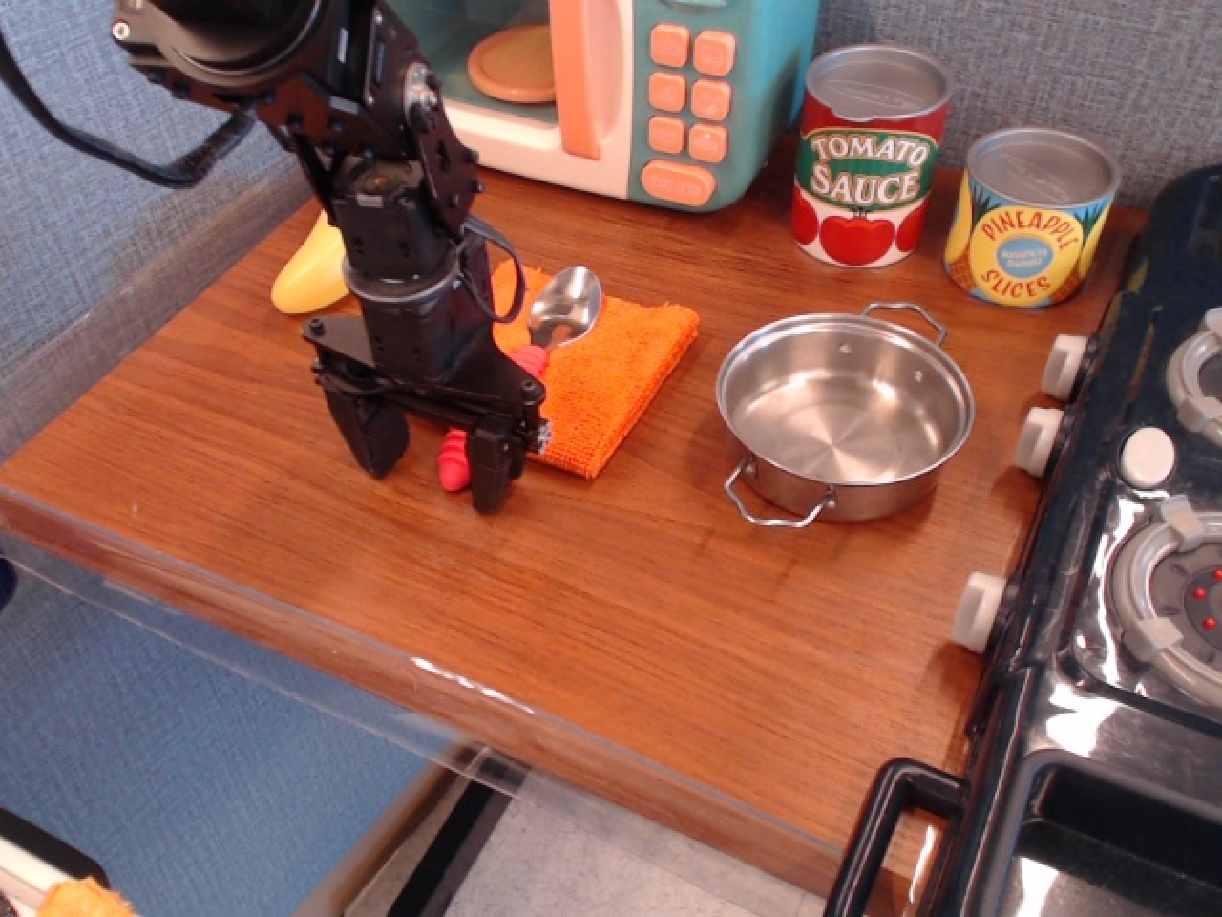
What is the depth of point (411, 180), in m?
0.372
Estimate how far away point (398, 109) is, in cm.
32.7
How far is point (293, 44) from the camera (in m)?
0.267
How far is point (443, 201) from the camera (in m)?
0.371
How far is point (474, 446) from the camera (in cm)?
42.9
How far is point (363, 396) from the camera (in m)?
0.450
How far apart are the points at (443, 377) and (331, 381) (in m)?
0.053
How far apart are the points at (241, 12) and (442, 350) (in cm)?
17.7
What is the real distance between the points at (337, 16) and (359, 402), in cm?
20.0
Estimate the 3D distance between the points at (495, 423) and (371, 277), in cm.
7.1
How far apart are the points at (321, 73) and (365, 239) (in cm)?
9.0
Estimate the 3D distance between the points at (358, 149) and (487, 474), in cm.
14.2
